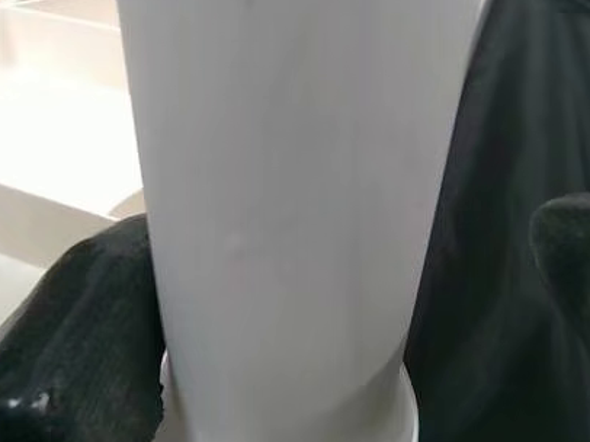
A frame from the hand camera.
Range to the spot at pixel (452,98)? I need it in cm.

6.3

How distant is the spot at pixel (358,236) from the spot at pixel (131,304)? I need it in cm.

2.8

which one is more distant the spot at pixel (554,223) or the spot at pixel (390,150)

spot at pixel (554,223)

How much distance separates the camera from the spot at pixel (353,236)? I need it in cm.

6.2

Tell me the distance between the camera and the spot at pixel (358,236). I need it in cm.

6.3

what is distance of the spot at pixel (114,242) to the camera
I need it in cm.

7.4

